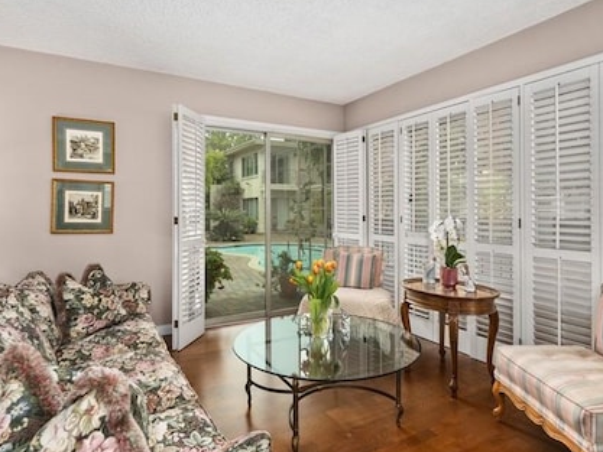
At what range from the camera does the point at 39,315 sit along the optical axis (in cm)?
225

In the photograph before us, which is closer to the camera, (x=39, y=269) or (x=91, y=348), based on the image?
(x=91, y=348)

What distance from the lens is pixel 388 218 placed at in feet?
13.8

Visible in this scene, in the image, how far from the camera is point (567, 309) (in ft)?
8.76

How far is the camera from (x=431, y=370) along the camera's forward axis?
310cm

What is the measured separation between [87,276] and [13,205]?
96cm

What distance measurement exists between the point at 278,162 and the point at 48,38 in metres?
2.41

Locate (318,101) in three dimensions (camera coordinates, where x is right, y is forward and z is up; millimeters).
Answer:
(213, 4790, 1523)

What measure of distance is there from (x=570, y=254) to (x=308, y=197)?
9.38ft

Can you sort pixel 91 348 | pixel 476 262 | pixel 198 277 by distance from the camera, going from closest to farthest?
1. pixel 91 348
2. pixel 476 262
3. pixel 198 277

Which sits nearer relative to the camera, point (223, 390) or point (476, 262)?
point (223, 390)

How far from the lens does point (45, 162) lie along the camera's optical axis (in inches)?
133

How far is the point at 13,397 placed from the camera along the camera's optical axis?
3.29 ft

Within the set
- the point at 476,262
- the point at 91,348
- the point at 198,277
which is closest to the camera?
the point at 91,348

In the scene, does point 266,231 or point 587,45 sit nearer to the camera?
point 587,45

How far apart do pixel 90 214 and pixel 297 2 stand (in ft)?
8.24

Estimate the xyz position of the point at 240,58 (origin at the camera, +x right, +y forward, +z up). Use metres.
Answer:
(-0.53, 3.46, 1.48)

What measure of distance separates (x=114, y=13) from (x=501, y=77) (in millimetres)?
2923

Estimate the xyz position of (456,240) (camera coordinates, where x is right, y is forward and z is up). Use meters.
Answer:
(1.19, 3.04, -0.11)

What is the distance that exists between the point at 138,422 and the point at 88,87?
338cm

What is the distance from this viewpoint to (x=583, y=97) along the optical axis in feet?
8.37

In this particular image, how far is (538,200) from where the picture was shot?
2834 mm

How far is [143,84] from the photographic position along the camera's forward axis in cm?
374
